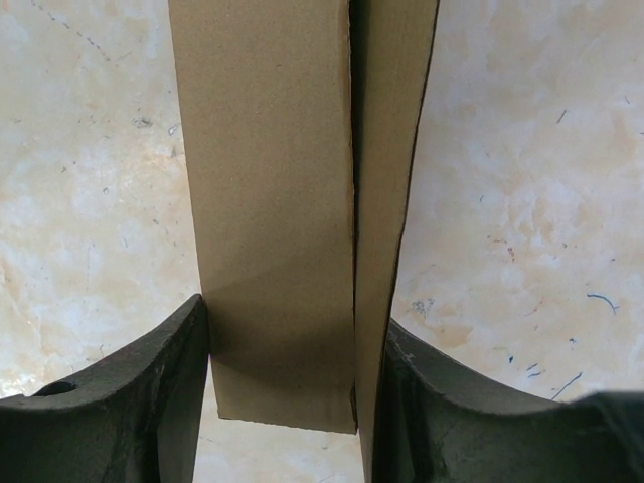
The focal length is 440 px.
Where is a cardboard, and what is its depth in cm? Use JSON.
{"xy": [263, 49], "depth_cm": 11.1}
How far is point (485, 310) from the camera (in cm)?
23.8
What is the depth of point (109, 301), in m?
0.23
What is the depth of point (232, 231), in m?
0.12
